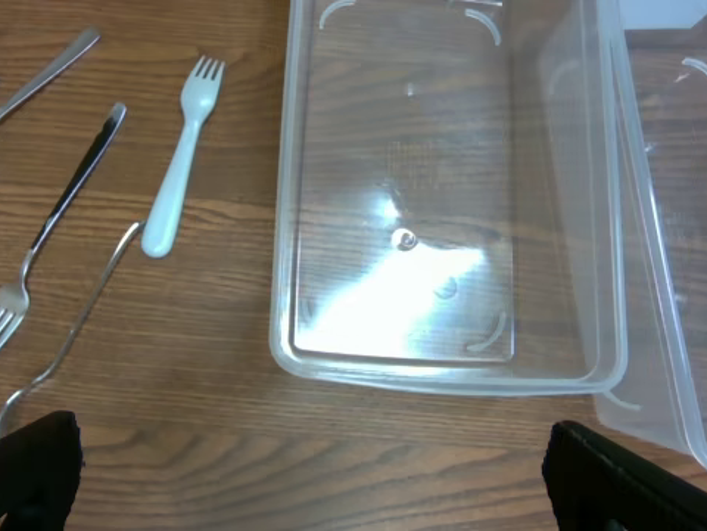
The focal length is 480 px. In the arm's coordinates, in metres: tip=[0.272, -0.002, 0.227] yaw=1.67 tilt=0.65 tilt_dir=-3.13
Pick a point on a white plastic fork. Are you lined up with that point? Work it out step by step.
White plastic fork: pixel (203, 83)
Where the gripper would land, going straight down: (289, 383)
Offset right in the image ≈ -0.070 m
Offset up in the image ≈ 0.218 m
Image right, in the arm's axes = (cos(yaw), sin(yaw)) = (cos(1.67), sin(1.67)) = (-0.099, 0.995)
Image up, in the arm's axes = (-sin(yaw), cos(yaw)) = (-0.995, -0.099)
Move = offset right · image right + offset up · image up = -0.070 · (-0.099, 0.995) + 0.218 · (-0.995, -0.099) = (-0.210, -0.091) m
Target = tip + move = (0.272, -0.002) + (-0.210, -0.091) = (0.062, -0.093) m
Length of the move = √((-0.210)² + (-0.091)²) = 0.229 m
Lined up (within 0.02 m)? 0.229 ≥ 0.02, so no
